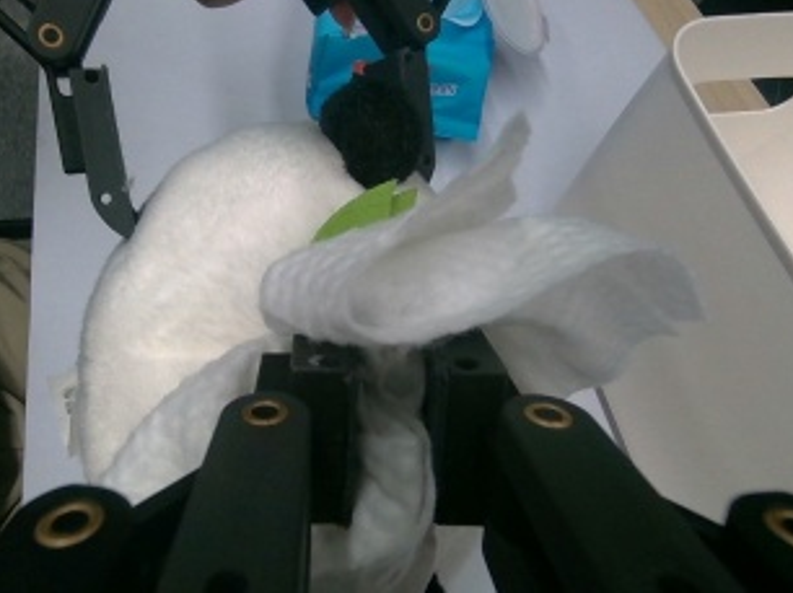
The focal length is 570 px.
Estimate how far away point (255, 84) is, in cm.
41.1
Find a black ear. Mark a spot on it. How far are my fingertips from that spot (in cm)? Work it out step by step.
Where the fingertips would meet: at (360, 314), depth ~ 11.2 cm
Black ear: at (371, 128), depth ~ 16.1 cm
Forward = object depth - fingertip depth = 16.1 - 11.2 = 4.9 cm
Right of the fingertips ~ 0.7 cm
Down from the fingertips ~ -5.0 cm
Distance = sqrt(forward**2 + right**2 + down**2) = sqrt(4.9**2 + 0.7**2 + (-5.0)**2) = 7.0 cm
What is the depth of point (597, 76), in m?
0.453
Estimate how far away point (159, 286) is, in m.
0.125
